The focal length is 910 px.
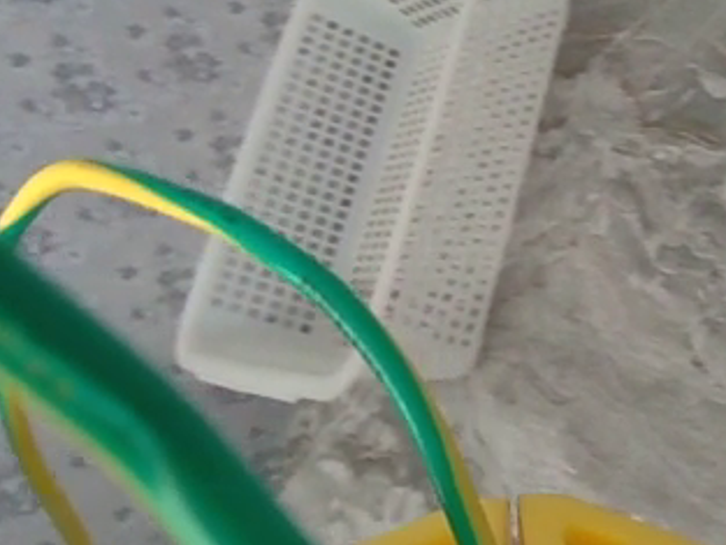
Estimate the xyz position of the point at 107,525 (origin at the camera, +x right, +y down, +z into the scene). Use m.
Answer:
(-0.189, 0.190, 0.739)

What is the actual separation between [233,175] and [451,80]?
0.831ft

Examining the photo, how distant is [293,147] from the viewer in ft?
2.37

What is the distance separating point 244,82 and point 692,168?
420mm

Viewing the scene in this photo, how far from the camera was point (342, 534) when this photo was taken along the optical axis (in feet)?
2.05

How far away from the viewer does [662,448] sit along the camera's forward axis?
0.43m

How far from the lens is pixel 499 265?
0.57 meters

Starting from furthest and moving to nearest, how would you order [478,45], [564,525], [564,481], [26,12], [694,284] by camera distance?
1. [26,12]
2. [478,45]
3. [564,481]
4. [694,284]
5. [564,525]

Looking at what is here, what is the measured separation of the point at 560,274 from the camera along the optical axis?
0.53 meters

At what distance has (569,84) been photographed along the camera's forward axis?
58.0cm

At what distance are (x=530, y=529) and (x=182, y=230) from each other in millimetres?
688

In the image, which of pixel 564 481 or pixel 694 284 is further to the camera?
pixel 564 481

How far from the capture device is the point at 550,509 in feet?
0.29

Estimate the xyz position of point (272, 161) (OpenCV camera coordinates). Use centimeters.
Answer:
(-6.8, -8.7, 71.6)

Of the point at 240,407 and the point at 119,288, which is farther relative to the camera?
the point at 240,407

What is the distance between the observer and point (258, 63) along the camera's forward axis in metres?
0.77

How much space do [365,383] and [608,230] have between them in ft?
0.76
